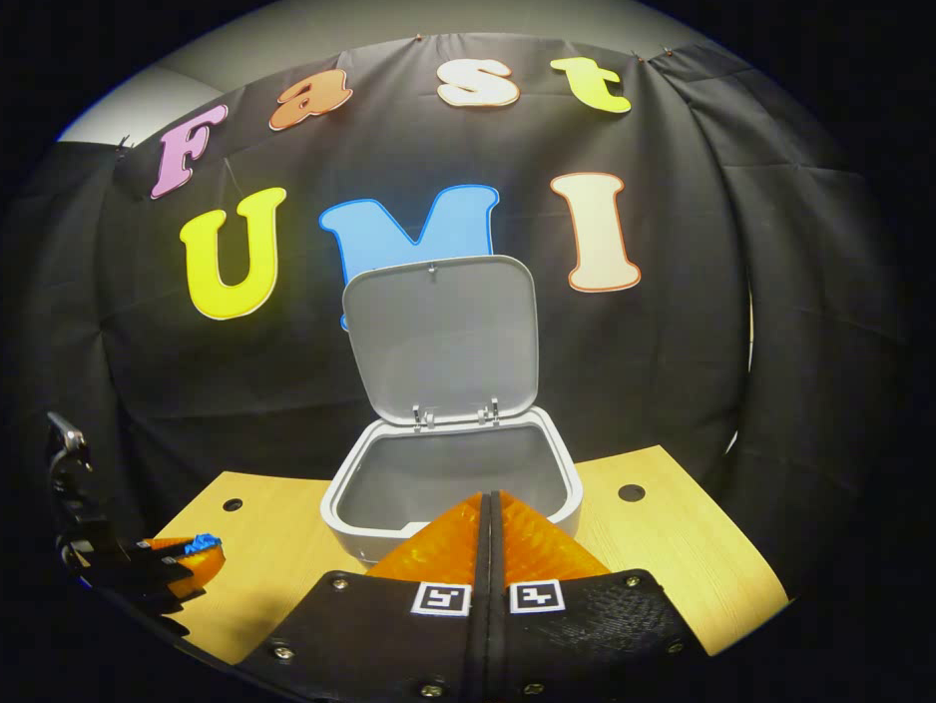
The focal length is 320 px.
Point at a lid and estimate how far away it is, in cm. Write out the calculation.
Position in the image: (442, 315)
Endpoints: (353, 350), (537, 331)
Size in the image = sqrt((537 - 353)**2 + (350 - 331)**2) = 185 px
Physical size ~ 19.8 cm
Depth = focal length * physical size / size in the image = 320 * 19.8 / 185 = 34.2 cm
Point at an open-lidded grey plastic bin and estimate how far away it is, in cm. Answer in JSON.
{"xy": [460, 439], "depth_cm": 36.5}
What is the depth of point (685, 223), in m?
0.59
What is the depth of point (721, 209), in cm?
56.7
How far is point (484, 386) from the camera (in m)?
0.36
